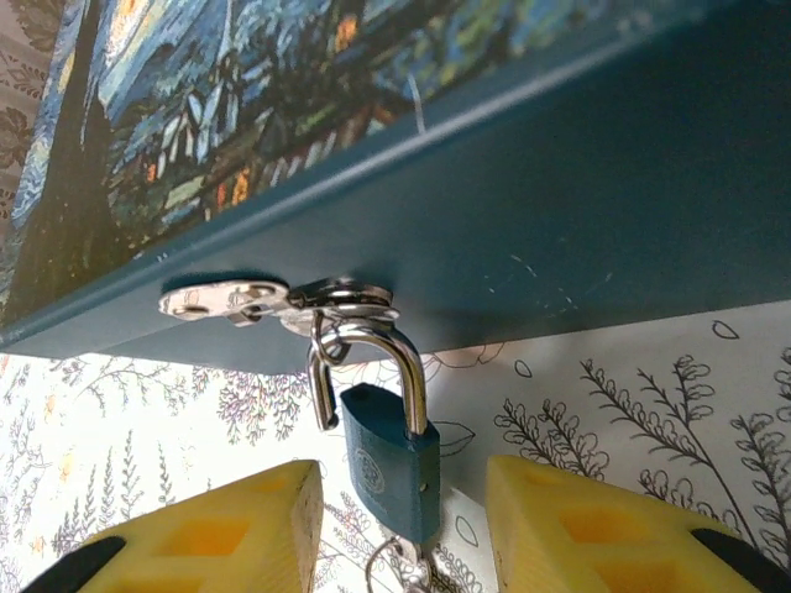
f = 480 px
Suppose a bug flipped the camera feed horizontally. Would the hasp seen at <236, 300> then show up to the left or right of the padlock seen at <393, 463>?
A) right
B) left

A

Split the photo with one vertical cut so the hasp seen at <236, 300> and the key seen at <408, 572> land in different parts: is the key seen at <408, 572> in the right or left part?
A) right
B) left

A

